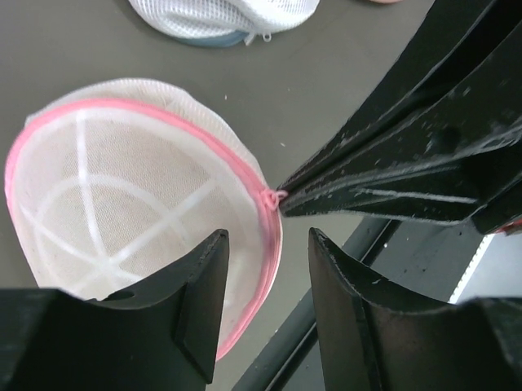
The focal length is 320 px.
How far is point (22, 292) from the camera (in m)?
0.035
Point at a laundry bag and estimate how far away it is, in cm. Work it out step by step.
Location: (126, 171)
Endpoints: (12, 147), (279, 256)
Span in the image = √((279 − 12)² + (256 − 147)²) = 288 px
Real span ≈ 13.4 cm
Depth = focal length × real span ÷ span in the image = 320 × 13.4 ÷ 288 = 14.9 cm
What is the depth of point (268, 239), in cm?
14.3
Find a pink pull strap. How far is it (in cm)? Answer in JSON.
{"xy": [272, 197], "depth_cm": 14.1}
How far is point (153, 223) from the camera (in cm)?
14.4
